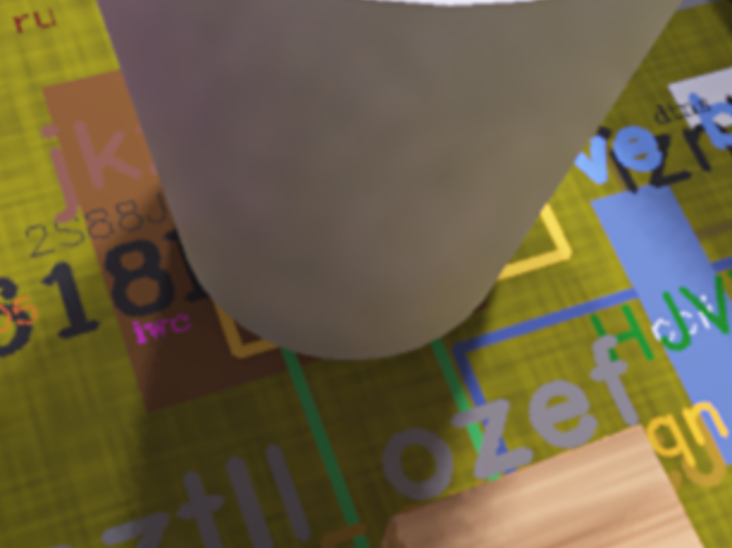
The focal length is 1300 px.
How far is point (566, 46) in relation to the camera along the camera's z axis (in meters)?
0.126

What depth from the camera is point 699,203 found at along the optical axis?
0.231m

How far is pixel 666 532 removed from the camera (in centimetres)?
16.4

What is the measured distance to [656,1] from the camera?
0.129 metres

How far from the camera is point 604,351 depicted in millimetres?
216

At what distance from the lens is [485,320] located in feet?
0.712

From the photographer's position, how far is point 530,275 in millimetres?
222

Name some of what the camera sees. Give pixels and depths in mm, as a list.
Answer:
- cup [385,89]: 129 mm

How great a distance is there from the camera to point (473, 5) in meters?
0.115
